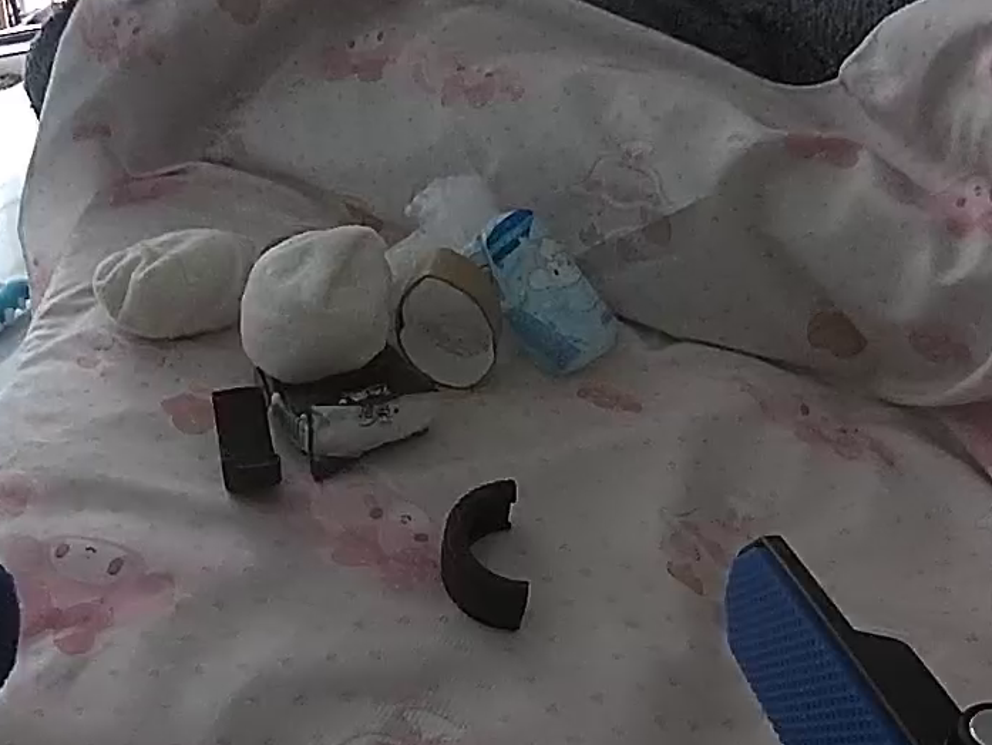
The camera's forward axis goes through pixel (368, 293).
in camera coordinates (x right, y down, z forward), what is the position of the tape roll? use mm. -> (34, 10, 358)
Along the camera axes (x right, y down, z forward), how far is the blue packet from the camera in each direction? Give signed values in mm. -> (82, -2, 390)
